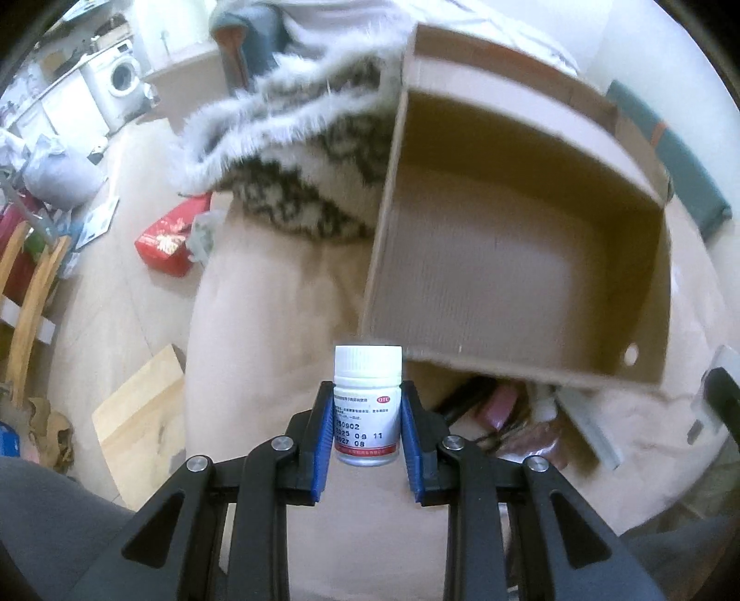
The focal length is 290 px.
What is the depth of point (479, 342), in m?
0.228
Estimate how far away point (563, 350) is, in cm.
22.8
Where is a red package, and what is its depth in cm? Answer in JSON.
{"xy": [160, 247], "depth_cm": 67.1}
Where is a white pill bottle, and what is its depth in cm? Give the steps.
Location: (366, 372)
Opposite edges: (334, 404), (400, 406)
Apparent span = √((400 − 334)² + (406 − 404)²) = 66 px
Physical span ≈ 2.5 cm
Depth = focal length × physical span / apparent span = 290 × 2.5 / 66 = 11.0 cm
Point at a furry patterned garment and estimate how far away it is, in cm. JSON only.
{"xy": [301, 147], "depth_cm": 20.2}
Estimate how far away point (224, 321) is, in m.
0.226
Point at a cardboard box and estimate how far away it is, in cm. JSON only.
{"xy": [522, 249], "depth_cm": 23.7}
